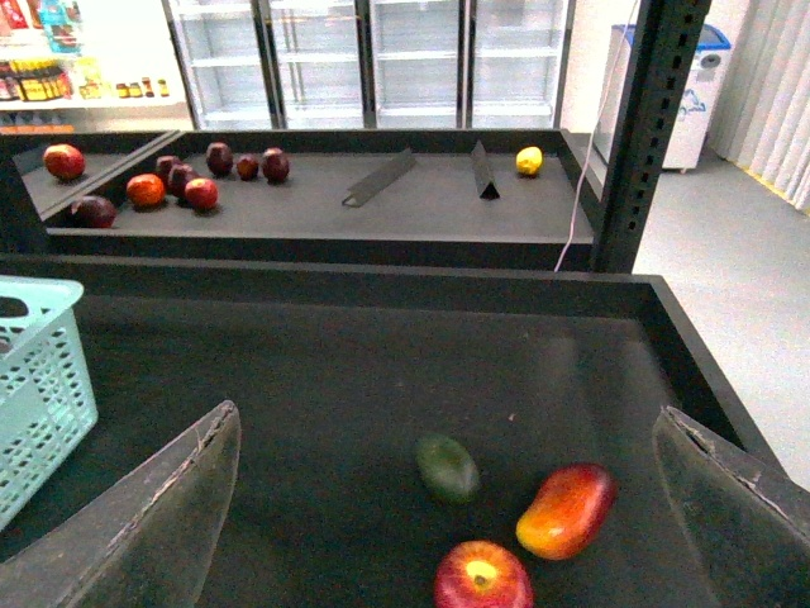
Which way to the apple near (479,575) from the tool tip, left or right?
right
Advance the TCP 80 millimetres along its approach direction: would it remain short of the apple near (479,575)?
yes
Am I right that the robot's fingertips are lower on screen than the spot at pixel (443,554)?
no
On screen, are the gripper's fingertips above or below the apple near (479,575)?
above
